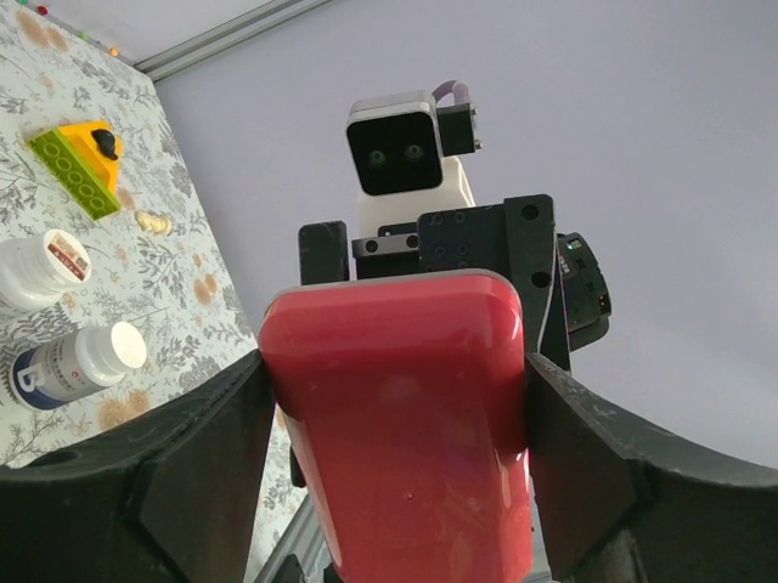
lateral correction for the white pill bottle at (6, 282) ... Left by 248 mm
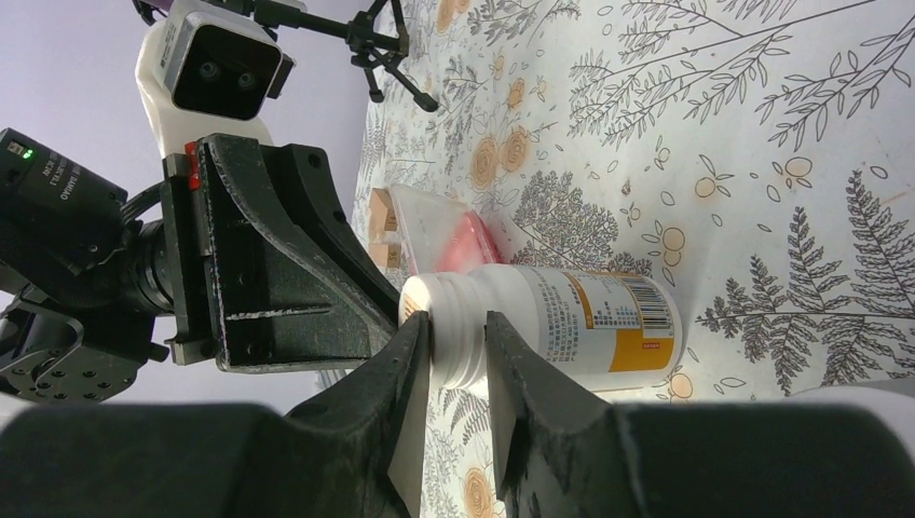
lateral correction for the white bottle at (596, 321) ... Right by 50 mm
